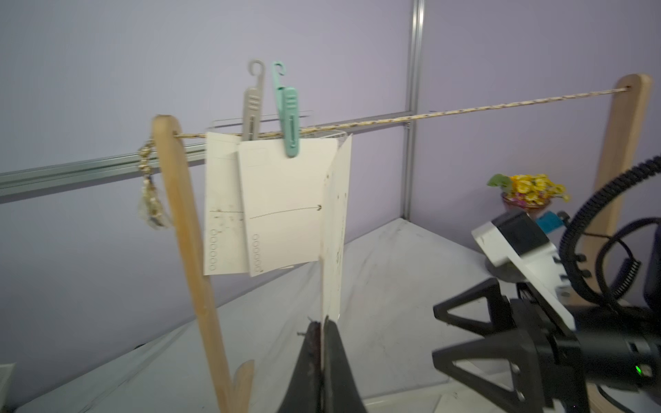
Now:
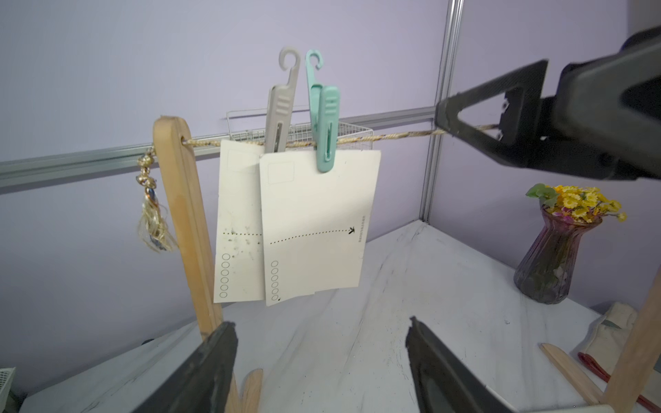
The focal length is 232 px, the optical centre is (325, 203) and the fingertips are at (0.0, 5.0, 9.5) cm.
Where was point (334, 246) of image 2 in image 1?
[305, 221]
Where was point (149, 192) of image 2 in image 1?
[148, 178]
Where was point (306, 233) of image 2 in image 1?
[280, 210]
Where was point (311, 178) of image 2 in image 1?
[282, 162]
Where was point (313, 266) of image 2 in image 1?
[289, 240]
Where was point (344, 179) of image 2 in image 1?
[310, 163]
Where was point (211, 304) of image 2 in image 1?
[202, 276]
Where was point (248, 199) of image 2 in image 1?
[230, 181]
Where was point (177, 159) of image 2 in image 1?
[171, 148]
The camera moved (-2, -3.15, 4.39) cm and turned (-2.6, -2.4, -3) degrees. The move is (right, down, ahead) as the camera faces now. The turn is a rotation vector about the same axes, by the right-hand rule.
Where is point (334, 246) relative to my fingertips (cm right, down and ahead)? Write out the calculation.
In image 1: (305, 221)
Lens distortion: small
Without the rotation = (305, 221) rotated by (2.6, 2.4, 3) degrees = (314, 210)
Parallax in y = 210 - 246 = -36 px
Pixels from centre = 210 - 203 = 7 px
Depth = (focal length · move down - pixels from centre · move ahead) / parallax = (232 · (-3.15) - 7 · 4.39) / (-36) = (-730.8 - 30.73) / (-36) = -761.53 / (-36) = 21.2 cm
Right of the camera ≈ 0.8 cm
Down from the camera ≈ 3.7 cm
From the fingertips = (right, down, depth) - fingertips = (0.8, 3.7, 21.2) - (0.0, 5.0, 9.5) = (0.8, -1.3, 11.7) cm
Between the fingers? no
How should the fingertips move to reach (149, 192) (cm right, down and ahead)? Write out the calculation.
In image 1: (148, 178)
Lens distortion: small
Without the rotation = (148, 178) rotated by (2.6, 2.4, 3) degrees = (164, 159)
Parallax in y = 159 - 192 = -33 px
Pixels from centre = 159 - 203 = -44 px
Depth = (focal length · move down - pixels from centre · move ahead) / parallax = (232 · (-3.15) - (-44) · 4.39) / (-33) = (-730.8 - (-193.16)) / (-33) = -537.64 / (-33) = 16.3 cm
Right of the camera = (x - centre x) · depth / focal length = (149 - 325) · 16.3 / 232 = -12.4 cm
Down from the camera = (y - centre y) · depth / focal length = (192 - 203) · 16.3 / 232 = -0.8 cm
From the fingertips = (right, down, depth) - fingertips = (-12.4, -0.8, 16.3) - (0.0, 5.0, 9.5) = (-12.4, -5.8, 6.8) cm
Between the fingers? no
